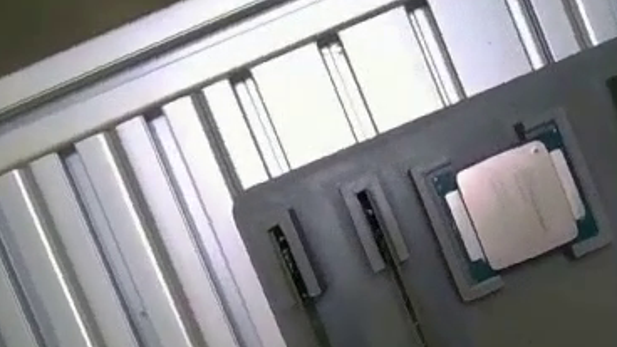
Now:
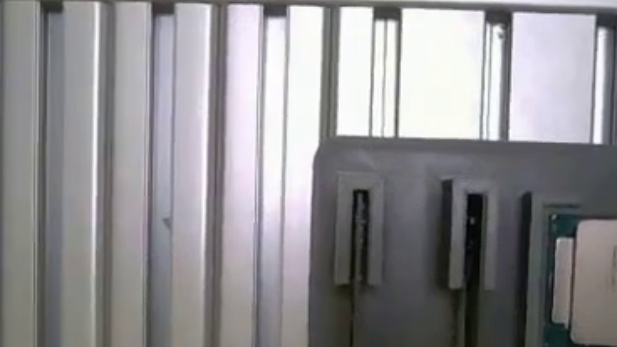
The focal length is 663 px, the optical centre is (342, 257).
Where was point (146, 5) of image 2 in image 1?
[53, 155]
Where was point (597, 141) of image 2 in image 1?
[449, 102]
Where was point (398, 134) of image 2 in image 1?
[291, 168]
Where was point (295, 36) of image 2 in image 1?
[178, 127]
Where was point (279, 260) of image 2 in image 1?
[242, 306]
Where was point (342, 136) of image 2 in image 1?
[248, 189]
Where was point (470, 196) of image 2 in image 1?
[359, 194]
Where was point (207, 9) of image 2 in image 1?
[100, 137]
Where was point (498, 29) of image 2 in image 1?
[335, 48]
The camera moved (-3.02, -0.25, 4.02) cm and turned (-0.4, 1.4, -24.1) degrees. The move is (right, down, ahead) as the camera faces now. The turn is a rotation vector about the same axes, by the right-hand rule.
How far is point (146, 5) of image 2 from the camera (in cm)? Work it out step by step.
In image 1: (53, 155)
Lens distortion: small
Without the rotation = (53, 155) rotated by (0.4, -1.4, 24.1) degrees = (102, 36)
Parallax in x = 102 - 146 = -44 px
Pixels from centre = 102 - 342 = -240 px
Depth = (focal length · move right - pixels from centre · move ahead) / parallax = (663 · (-3.02) - (-240) · 4.02) / (-44) = (-2002.26 - (-964.8)) / (-44) = -1037.46 / (-44) = 23.6 cm
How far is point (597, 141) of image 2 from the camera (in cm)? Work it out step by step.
In image 1: (449, 102)
Lens distortion: small
Without the rotation = (449, 102) rotated by (0.4, -1.4, 24.1) degrees = (488, 152)
Parallax in x = 488 - 597 = -109 px
Pixels from centre = 488 - 342 = 146 px
Depth = (focal length · move right - pixels from centre · move ahead) / parallax = (663 · (-3.02) - 146 · 4.02) / (-109) = (-2002.26 - 586.92) / (-109) = -2589.18 / (-109) = 23.8 cm
